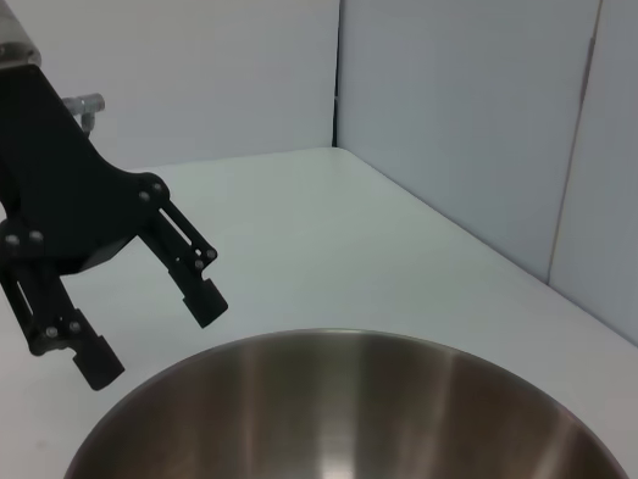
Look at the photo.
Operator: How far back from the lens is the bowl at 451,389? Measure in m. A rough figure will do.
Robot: roughly 0.36 meters
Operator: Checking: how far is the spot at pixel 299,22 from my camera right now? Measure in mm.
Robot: roughly 862 millimeters
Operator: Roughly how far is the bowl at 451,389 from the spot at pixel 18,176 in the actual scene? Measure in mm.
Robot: roughly 221 millimeters
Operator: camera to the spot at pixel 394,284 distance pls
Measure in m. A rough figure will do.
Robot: roughly 0.62 meters
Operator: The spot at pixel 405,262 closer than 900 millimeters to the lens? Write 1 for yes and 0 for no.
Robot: 1
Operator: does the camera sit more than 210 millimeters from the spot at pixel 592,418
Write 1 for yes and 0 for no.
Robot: 1
